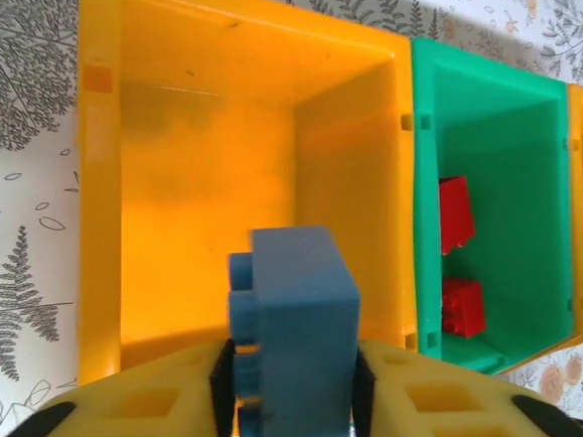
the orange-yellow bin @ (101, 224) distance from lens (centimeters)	10.1
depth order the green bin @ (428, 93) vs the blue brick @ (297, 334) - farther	green bin
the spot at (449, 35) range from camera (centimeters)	28.7
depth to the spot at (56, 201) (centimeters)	16.3
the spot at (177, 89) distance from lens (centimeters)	18.4
